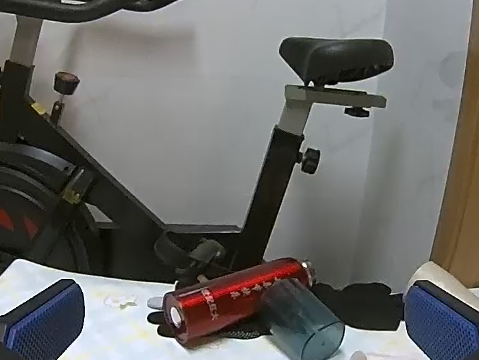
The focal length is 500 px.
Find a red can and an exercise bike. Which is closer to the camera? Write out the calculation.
Red can: at (198, 310), depth ≈ 52.6 cm
Exercise bike: at (35, 195), depth ≈ 95.6 cm
Compare the depths: 52.6 < 95.6
Closer: red can
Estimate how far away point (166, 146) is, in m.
1.22
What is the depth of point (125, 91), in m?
1.18
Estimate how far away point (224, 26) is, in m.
1.13
